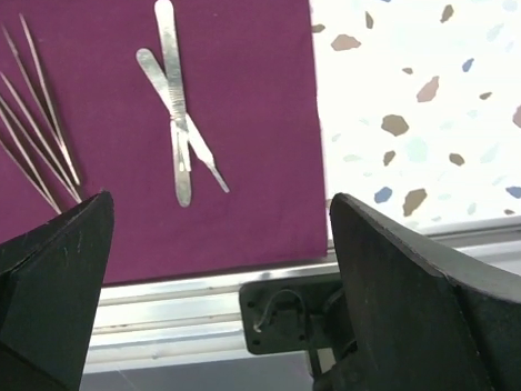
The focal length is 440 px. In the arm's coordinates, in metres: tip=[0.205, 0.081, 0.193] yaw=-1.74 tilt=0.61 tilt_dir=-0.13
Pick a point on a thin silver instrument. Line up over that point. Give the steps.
Thin silver instrument: at (163, 6)
Spot straight below the gripper: (231, 111)
Offset right in the picture ~ -0.046 m
Offset up in the picture ~ 0.073 m
Picture right, in the arm's axes = (cos(yaw), sin(yaw)) = (cos(-1.74), sin(-1.74)) = (-0.168, -0.986)
Picture up, in the arm's axes = (-sin(yaw), cos(yaw)) = (0.986, -0.168)
Move = offset right * picture right + offset up * picture up = -0.046 * (-0.168, -0.986) + 0.073 * (0.986, -0.168) = (0.080, 0.033) m
Goal = tip + move = (0.205, 0.081) + (0.080, 0.033) = (0.285, 0.114) m
Distance to move = sqrt(0.080**2 + 0.033**2) = 0.087 m
Lined up already (within 0.02 m)? 0.087 >= 0.02, so no
